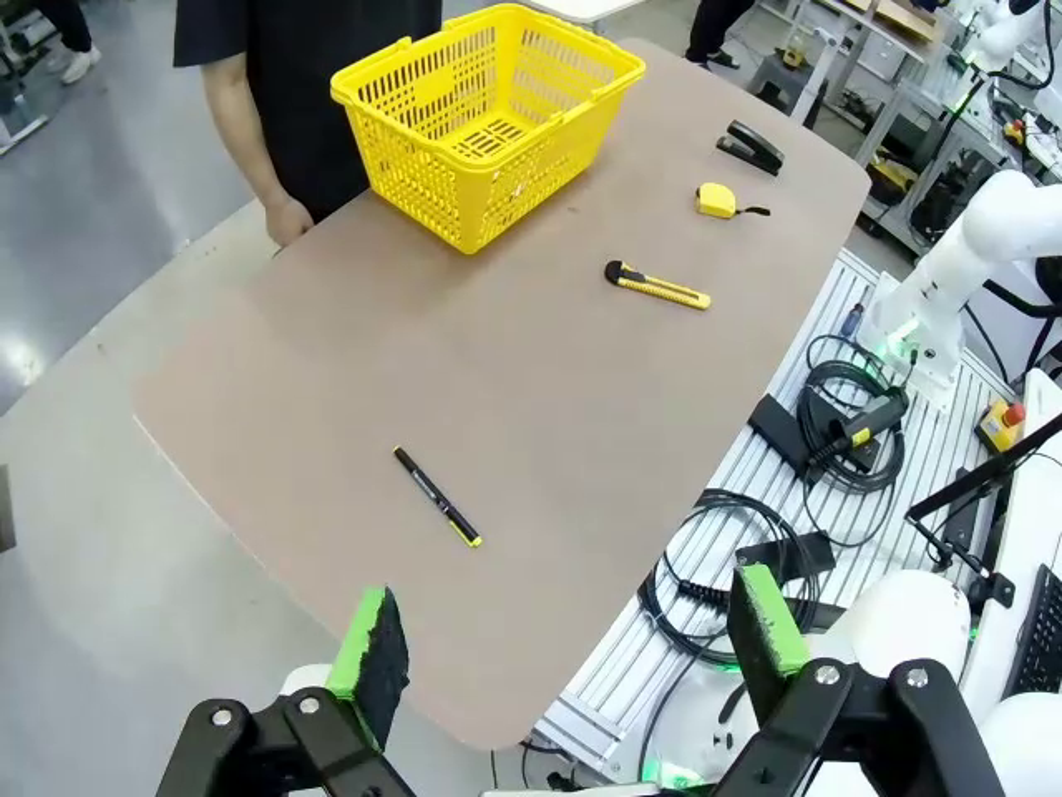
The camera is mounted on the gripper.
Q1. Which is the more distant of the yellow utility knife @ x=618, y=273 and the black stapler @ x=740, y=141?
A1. black stapler

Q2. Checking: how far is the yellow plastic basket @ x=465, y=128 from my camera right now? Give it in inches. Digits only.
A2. 33.9

